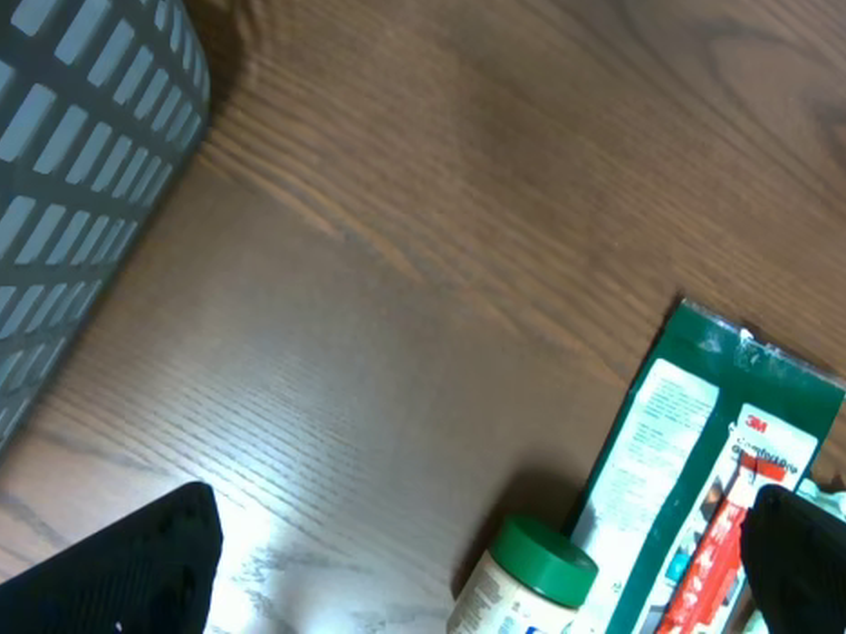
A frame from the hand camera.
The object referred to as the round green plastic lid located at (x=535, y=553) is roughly 6 centimetres long.
